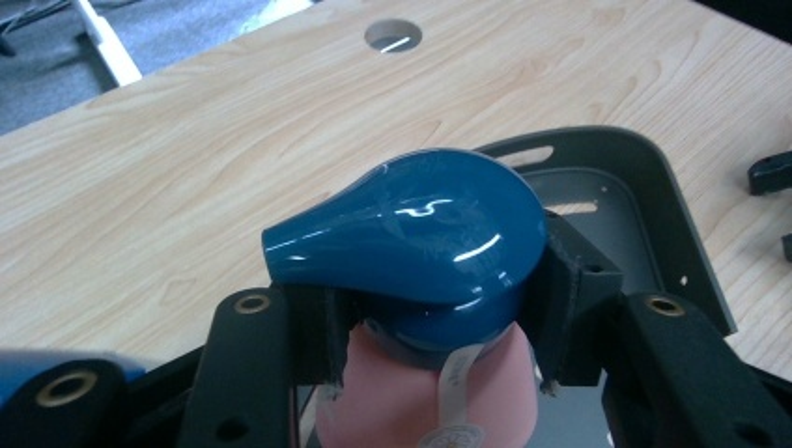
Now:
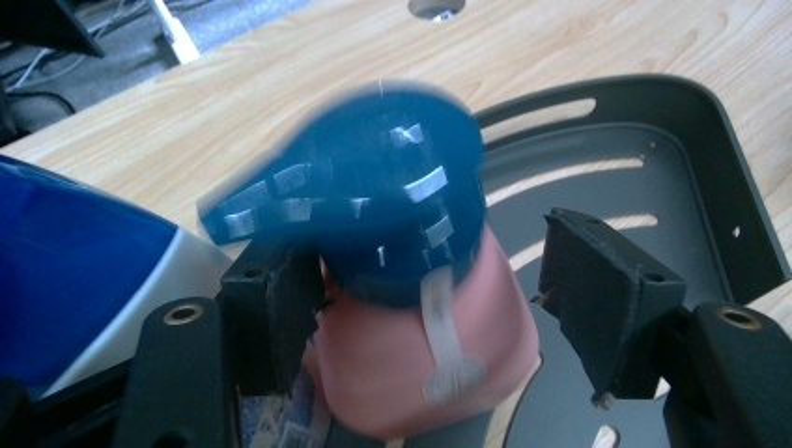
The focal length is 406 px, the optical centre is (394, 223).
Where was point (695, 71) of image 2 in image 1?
[637, 117]
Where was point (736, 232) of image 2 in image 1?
[684, 281]
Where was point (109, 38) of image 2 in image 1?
[20, 33]
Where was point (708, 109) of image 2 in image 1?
[653, 158]
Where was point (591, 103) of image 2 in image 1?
[549, 150]
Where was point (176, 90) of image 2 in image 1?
[111, 118]
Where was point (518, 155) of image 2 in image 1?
hidden
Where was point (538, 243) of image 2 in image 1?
hidden
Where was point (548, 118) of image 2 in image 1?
[508, 162]
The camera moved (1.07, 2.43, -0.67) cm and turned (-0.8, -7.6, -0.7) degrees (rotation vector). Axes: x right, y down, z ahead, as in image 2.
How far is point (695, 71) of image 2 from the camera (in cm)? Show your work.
Same point in image 1: (637, 117)
Lens distortion: small
Corrected for the turn = (637, 117) rotated by (0.8, 7.6, 0.7) degrees = (720, 104)
Disparity in y = 104 - 71 = 33 px
Pixels from centre = 104 - 223 = -119 px
Depth = (focal length * move down - pixels from centre * move ahead) / disparity = (406 * 2.43 - (-119) * (-0.67)) / 33 = (986.58 - 79.73) / 33 = 906.85 / 33 = 27.5 cm
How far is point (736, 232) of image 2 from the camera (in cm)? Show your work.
Same point in image 1: (684, 281)
Lens distortion: small
Corrected for the turn = (684, 281) rotated by (0.8, 7.6, 0.7) degrees = (773, 286)
Disparity in y = 286 - 232 = 54 px
Pixels from centre = 286 - 223 = 63 px
Depth = (focal length * move down - pixels from centre * move ahead) / disparity = (406 * 2.43 - 63 * (-0.67)) / 54 = (986.58 - (-42.21)) / 54 = 1028.79 / 54 = 19.1 cm
